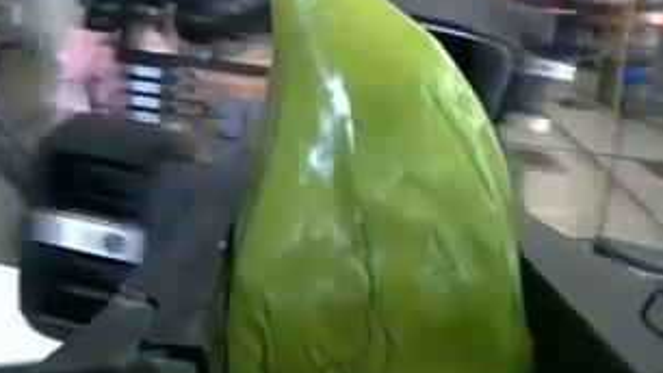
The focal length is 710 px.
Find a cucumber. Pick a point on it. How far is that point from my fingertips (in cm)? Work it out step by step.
Where the fingertips would meet: at (367, 250), depth: about 10.9 cm
Cucumber: at (378, 337), depth: about 7.8 cm
Ahead = object depth - fingertip depth = 7.8 - 10.9 = -3.1 cm
Right of the fingertips: about -0.2 cm
Down from the fingertips: about 0.4 cm
Distance = sqrt(ahead^2 + right^2 + down^2) = sqrt((-3.1)^2 + (-0.2)^2 + 0.4^2) = 3.1 cm
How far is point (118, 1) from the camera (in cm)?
203.4
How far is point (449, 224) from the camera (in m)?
0.081
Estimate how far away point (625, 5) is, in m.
4.689
